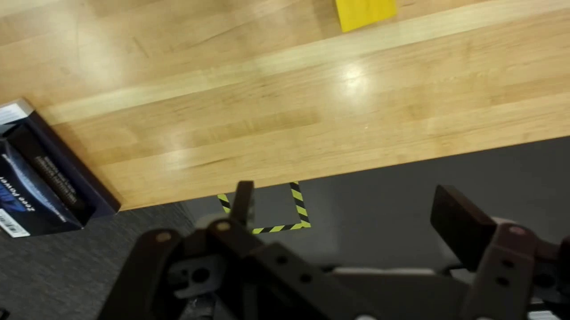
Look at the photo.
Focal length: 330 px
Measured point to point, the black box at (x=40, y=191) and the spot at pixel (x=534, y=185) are 216.2 cm apart.
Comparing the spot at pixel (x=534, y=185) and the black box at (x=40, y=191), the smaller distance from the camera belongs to the black box at (x=40, y=191).
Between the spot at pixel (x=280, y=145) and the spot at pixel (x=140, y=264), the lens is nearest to the spot at pixel (x=140, y=264).
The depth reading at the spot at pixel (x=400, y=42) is 36.2 cm.
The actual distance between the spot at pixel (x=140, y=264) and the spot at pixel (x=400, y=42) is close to 35.6 cm.
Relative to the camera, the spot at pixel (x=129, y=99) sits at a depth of 40.6 cm.
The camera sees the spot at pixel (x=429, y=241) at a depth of 213.7 cm.
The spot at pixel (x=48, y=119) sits 42.4 cm from the camera.
